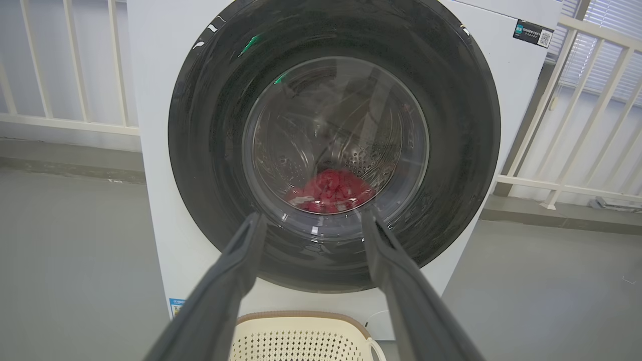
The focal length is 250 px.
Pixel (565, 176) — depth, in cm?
101.6 centimeters
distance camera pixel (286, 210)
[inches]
17.6 inches
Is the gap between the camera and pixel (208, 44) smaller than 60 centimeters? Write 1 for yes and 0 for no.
1
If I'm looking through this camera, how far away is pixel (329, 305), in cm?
49.3 centimeters
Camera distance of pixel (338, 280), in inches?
16.2 inches
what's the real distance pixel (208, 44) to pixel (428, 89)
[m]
0.279 meters
